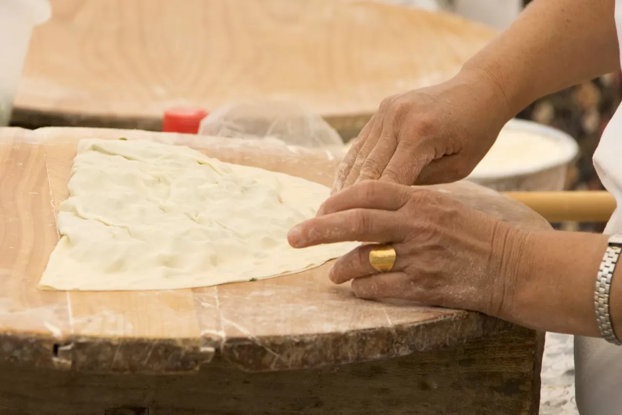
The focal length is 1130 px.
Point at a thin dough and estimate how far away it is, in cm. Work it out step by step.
Pixel: (178, 221)
Edges: (58, 221), (357, 243)
Size in pixels = sqrt((357 - 58)**2 + (243 - 221)**2) = 300 px
True size ~ 23.4 cm
Distance = focal length * true size / size in pixels = 1130 * 23.4 / 300 = 88.1 cm
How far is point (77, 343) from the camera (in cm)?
73.7
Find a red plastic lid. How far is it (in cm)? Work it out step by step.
Pixel: (183, 119)
Edges: (161, 123), (209, 113)
Size in pixels = sqrt((209 - 161)**2 + (123 - 113)**2) = 49 px
True size ~ 5.1 cm
Distance = focal length * true size / size in pixels = 1130 * 5.1 / 49 = 117.6 cm
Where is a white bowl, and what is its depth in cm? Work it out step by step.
Pixel: (526, 159)
Edges: (467, 178), (578, 146)
Size in pixels = sqrt((578 - 467)**2 + (178 - 146)**2) = 116 px
True size ~ 13.3 cm
Distance = focal length * true size / size in pixels = 1130 * 13.3 / 116 = 129.6 cm
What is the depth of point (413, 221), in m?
0.80
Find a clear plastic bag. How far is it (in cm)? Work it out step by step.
Pixel: (270, 124)
Edges: (205, 118), (336, 131)
Size in pixels = sqrt((336 - 205)**2 + (131 - 118)**2) = 132 px
True size ~ 14.0 cm
Distance = focal length * true size / size in pixels = 1130 * 14.0 / 132 = 119.8 cm
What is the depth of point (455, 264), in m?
0.80
